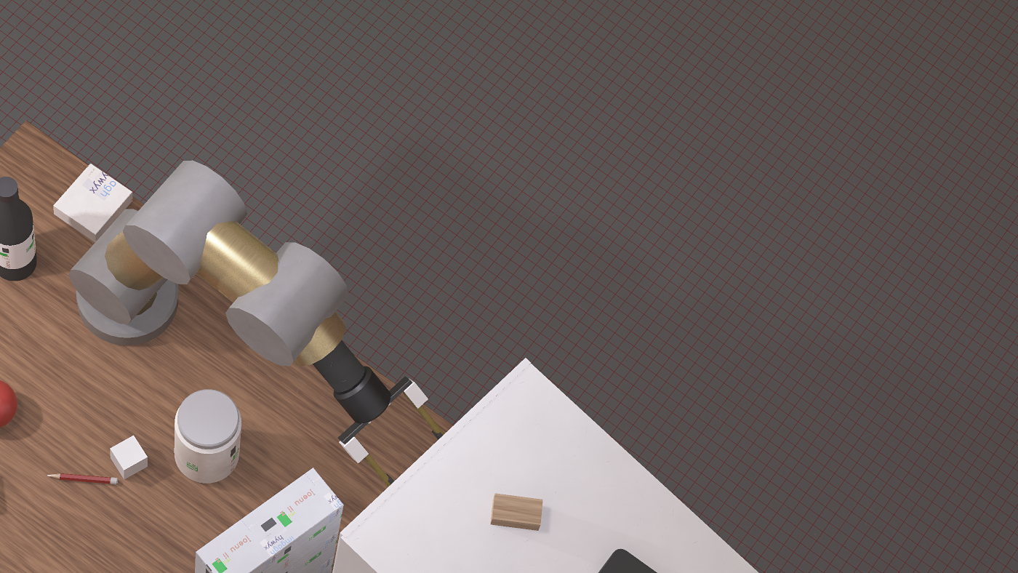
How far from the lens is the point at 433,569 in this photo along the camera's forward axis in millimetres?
3024

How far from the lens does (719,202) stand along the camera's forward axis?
191.73 inches

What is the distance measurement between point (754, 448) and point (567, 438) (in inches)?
63.50

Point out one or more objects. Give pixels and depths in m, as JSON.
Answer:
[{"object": "box", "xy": [93, 203], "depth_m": 3.686}]

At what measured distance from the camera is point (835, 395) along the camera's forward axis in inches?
186.52

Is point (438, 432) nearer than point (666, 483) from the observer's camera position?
Yes

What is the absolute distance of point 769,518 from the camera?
4.626 meters

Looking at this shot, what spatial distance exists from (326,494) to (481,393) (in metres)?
1.422

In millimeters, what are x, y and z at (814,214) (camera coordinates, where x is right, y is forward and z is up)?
(561, 4883, 131)

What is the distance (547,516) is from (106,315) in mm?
810

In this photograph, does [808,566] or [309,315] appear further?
[808,566]

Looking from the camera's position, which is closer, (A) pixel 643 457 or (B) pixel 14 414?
(B) pixel 14 414

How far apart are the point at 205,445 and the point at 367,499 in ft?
0.851

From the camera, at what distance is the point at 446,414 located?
4.634 meters

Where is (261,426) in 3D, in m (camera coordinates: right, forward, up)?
(-0.336, 3.611, -0.190)

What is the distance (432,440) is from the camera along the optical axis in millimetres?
3632

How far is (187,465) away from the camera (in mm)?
3519

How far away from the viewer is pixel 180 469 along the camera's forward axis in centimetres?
355.8
